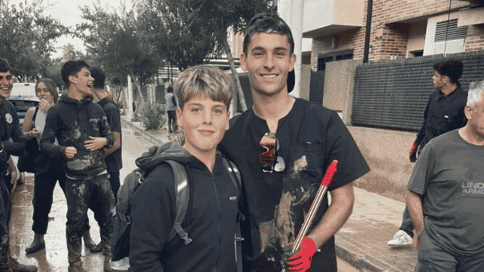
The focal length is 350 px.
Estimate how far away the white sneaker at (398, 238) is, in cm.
436.7
